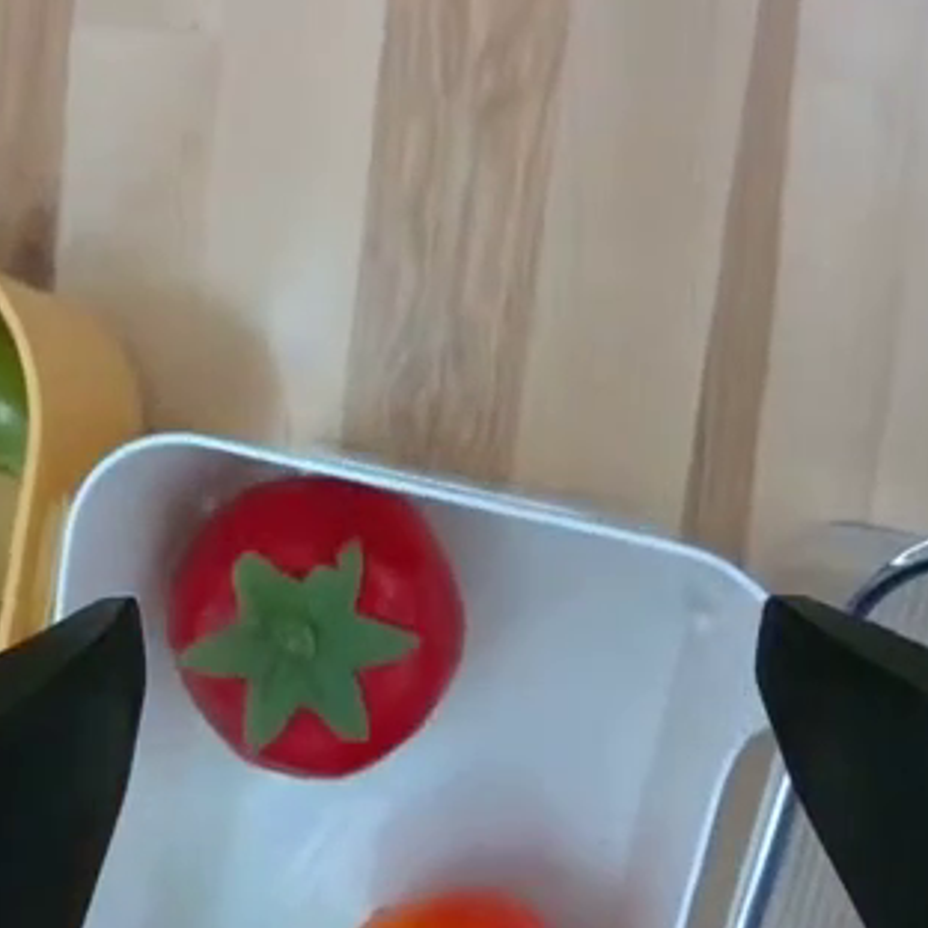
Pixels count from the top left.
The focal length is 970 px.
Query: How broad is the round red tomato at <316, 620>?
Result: It measures about 6 centimetres.
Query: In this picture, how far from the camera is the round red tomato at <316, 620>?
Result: 20 centimetres, roughly.
